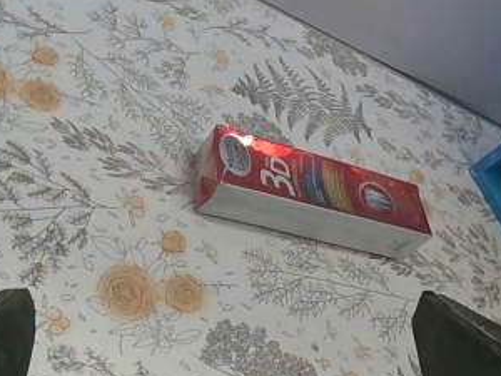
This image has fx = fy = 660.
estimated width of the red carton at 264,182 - 0.07m
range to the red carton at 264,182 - 0.48m
